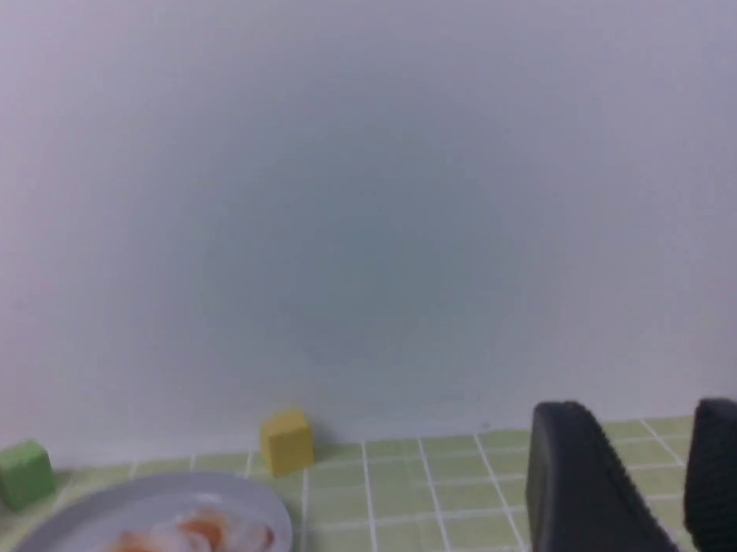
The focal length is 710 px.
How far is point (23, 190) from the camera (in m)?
0.553
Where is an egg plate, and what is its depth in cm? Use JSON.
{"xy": [152, 497], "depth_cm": 54.1}
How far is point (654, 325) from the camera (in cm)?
60.4
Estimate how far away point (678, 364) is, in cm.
61.5
